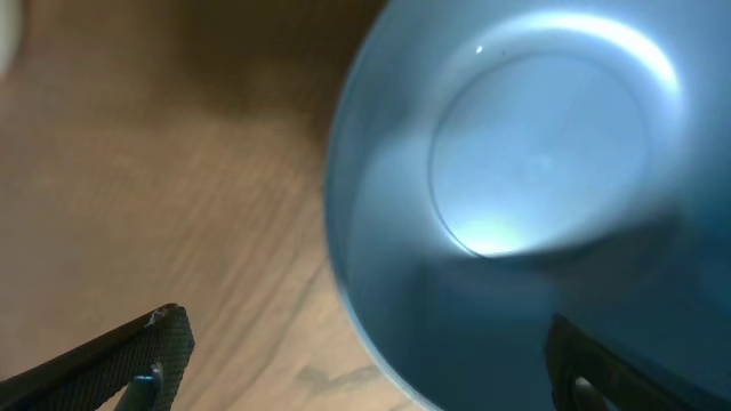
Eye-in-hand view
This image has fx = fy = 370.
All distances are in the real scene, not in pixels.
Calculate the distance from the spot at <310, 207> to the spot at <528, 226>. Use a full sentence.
As the crow flies, the spot at <310, 207> to the spot at <528, 226> is 9.7 centimeters.
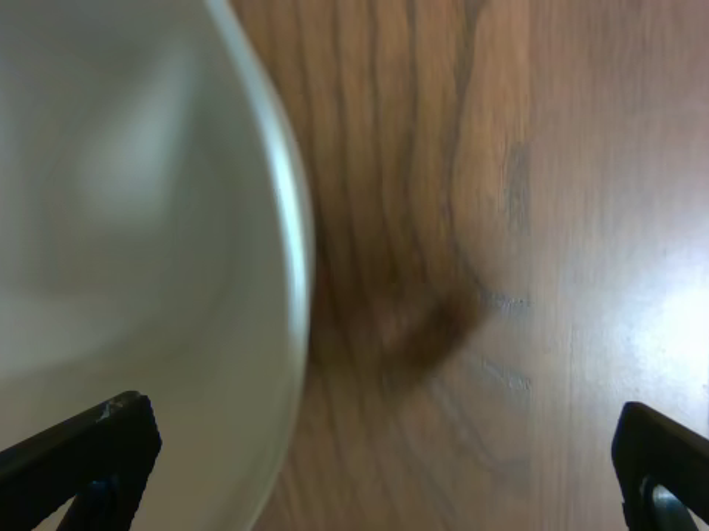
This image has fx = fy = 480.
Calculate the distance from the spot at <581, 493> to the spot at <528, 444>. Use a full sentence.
As the crow flies, the spot at <581, 493> to the spot at <528, 444> is 2.2 centimeters.
